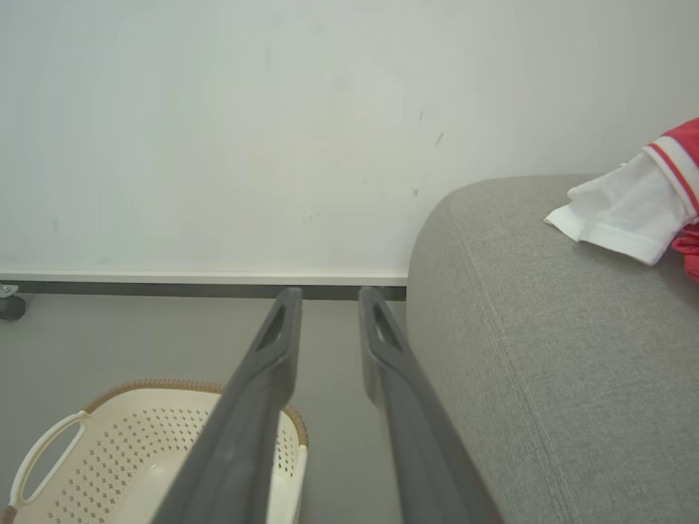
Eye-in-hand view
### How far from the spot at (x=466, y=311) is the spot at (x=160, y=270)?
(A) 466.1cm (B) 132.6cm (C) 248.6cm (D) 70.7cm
D

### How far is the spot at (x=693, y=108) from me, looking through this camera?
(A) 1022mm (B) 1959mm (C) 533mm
C

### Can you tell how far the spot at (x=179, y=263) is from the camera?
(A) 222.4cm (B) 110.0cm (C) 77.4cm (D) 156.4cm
C

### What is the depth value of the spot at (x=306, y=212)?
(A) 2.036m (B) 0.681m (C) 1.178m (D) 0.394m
B

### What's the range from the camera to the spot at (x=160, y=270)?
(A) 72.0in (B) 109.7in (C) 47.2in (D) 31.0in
D

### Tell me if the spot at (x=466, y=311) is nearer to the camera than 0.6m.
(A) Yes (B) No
A

